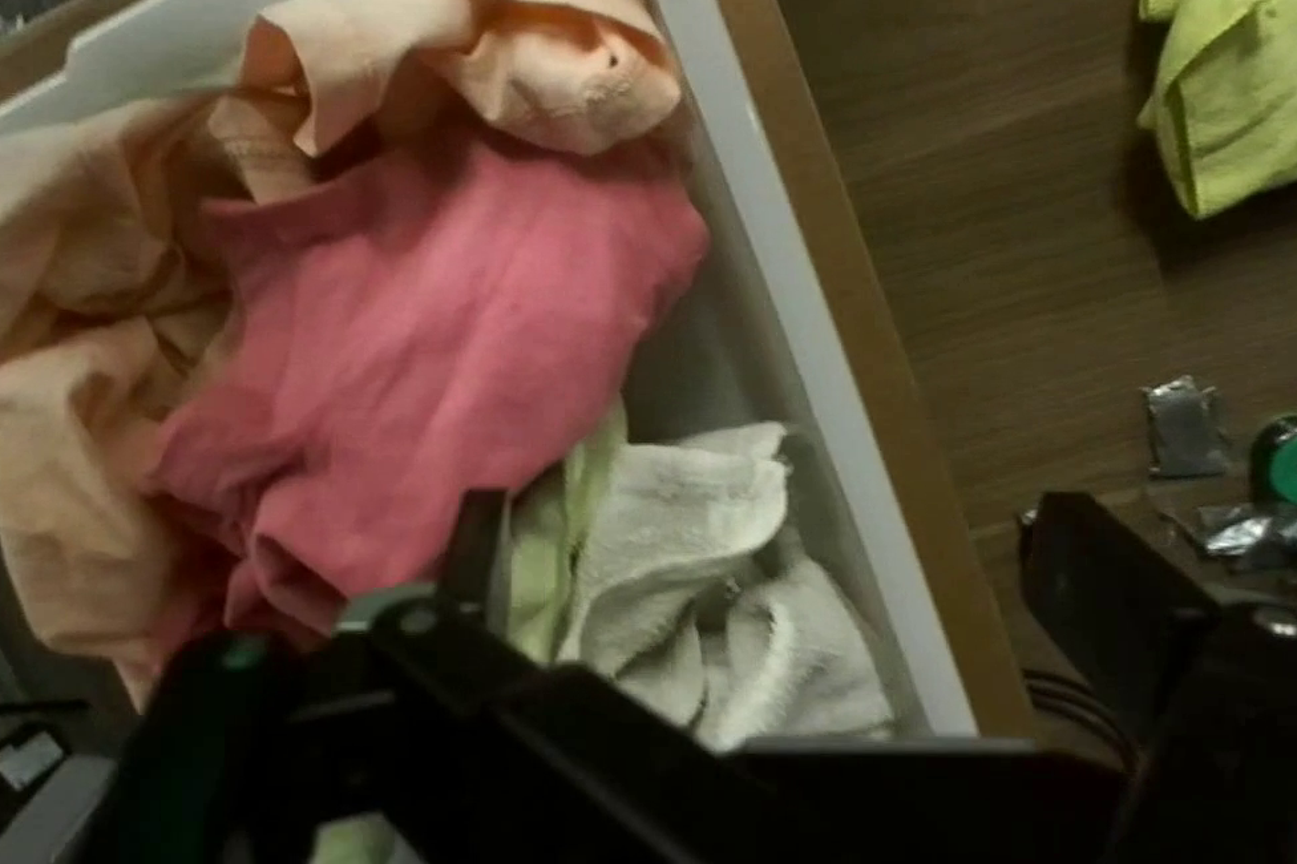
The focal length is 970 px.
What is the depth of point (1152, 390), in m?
0.622
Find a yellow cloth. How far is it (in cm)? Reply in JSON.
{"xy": [1285, 88], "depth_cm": 49.0}
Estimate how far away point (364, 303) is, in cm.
29.7
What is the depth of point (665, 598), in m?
0.326
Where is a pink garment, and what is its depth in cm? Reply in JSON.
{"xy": [459, 281], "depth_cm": 28.6}
